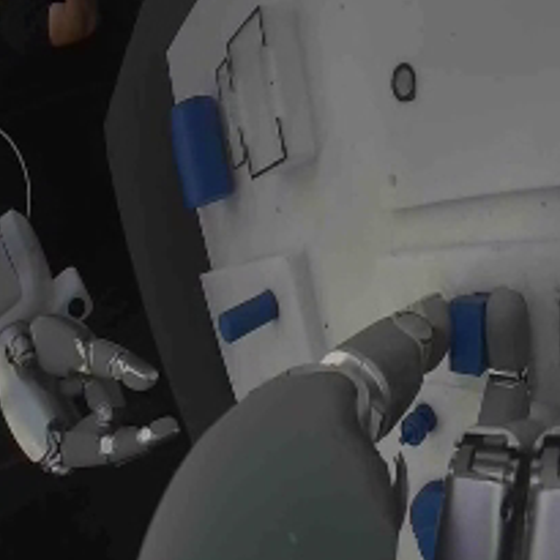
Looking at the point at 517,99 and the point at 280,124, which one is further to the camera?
the point at 280,124

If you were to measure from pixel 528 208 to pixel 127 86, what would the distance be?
518 millimetres

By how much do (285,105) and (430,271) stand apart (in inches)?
3.97

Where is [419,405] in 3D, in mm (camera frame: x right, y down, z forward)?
(71, 52, 177)

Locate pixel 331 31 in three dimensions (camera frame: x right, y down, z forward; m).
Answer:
(0.018, -0.098, 0.172)

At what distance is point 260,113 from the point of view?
205mm

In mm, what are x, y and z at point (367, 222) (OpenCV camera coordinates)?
(41, -23, 180)

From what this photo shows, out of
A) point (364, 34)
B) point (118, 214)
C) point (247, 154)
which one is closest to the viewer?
point (364, 34)

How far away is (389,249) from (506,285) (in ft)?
0.21

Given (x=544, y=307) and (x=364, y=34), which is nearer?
(x=544, y=307)

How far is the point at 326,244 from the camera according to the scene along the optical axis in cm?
21.1

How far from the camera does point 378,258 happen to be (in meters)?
0.17

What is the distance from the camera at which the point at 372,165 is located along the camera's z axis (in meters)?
0.17

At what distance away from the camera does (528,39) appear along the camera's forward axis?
0.09m

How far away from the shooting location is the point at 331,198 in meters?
0.20

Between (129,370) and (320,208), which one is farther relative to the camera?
(129,370)

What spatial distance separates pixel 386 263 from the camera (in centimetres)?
16.4

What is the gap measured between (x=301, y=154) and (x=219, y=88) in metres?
0.09

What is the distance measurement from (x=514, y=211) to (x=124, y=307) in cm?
68.9

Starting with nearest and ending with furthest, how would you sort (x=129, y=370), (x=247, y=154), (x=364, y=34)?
(x=364, y=34) < (x=247, y=154) < (x=129, y=370)

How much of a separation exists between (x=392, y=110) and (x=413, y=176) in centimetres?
2.4

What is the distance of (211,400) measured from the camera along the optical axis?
0.49m

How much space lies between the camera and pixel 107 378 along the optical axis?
1.001ft
